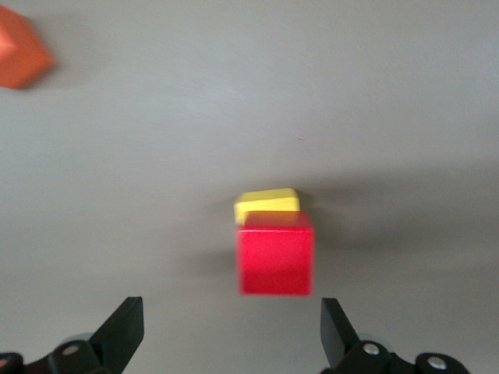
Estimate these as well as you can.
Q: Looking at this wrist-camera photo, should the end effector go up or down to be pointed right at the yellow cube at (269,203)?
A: up
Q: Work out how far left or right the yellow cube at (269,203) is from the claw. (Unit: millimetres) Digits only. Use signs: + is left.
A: -25
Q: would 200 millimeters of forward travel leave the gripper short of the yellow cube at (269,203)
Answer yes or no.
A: No
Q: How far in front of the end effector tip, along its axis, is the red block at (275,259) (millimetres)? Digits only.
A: 51
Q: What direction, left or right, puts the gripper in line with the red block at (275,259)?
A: right
